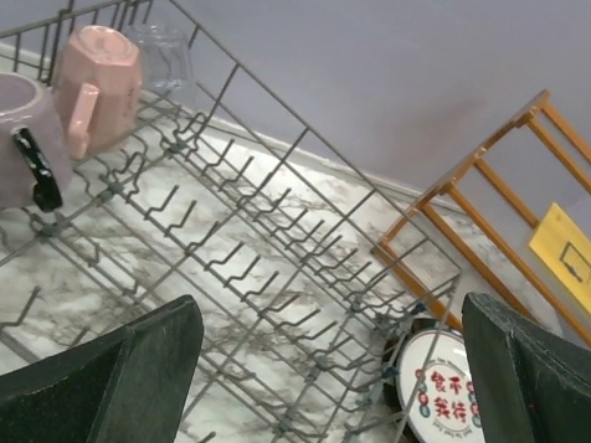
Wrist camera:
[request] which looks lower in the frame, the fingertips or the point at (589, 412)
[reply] The point at (589, 412).
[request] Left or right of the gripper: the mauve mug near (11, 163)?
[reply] Left.
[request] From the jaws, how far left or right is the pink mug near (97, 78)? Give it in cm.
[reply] Left 23.2cm.
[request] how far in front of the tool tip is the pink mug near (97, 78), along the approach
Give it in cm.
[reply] 33.1cm.
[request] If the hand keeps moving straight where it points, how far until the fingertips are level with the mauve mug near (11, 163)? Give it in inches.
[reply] 8.6in.
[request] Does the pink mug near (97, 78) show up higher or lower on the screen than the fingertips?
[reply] Higher.
